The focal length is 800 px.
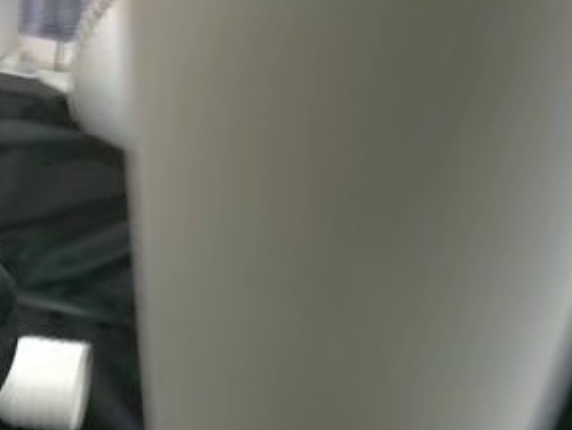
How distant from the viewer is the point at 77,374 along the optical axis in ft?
1.365

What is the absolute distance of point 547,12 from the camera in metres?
0.057

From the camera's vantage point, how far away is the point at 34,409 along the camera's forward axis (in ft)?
1.311

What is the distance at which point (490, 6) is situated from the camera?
0.179ft
